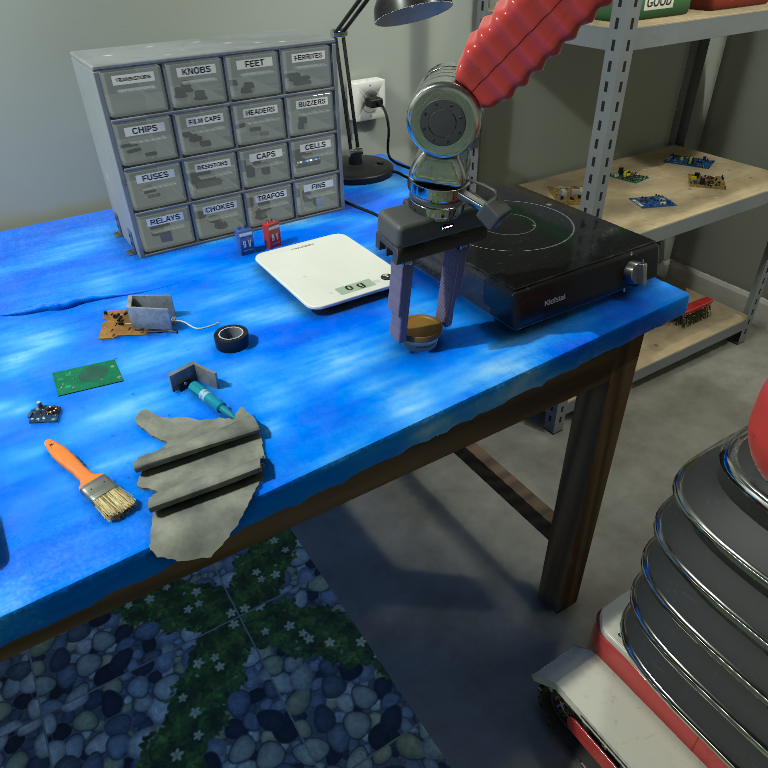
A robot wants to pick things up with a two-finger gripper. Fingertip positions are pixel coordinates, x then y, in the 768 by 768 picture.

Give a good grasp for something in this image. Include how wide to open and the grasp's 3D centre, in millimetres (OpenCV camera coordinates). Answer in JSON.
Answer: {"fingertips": [[202, 471], [215, 512]], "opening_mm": 63, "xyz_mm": [-175, 107, 644]}

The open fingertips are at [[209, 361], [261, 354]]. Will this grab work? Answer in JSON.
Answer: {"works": false, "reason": "misses"}

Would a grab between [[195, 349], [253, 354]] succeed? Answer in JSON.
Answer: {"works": false, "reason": "slips"}

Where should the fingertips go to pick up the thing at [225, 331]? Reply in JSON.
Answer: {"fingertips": [[207, 346], [257, 338]]}

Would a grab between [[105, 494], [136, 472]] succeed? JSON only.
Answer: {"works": false, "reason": "finger_hits_object"}

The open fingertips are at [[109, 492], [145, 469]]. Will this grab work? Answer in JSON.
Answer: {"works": false, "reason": "finger_hits_object"}

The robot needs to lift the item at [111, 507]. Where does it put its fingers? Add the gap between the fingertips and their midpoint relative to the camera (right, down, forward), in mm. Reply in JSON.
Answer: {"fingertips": [[66, 488], [100, 468]], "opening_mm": 38, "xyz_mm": [-309, 97, 666]}

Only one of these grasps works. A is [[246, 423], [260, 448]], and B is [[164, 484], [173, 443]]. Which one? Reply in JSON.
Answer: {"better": "B", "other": "off_balance"}

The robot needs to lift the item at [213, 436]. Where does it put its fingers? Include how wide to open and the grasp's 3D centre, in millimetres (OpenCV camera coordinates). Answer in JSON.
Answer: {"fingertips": [[182, 437], [214, 469]], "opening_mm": 70, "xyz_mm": [-199, 74, 691]}

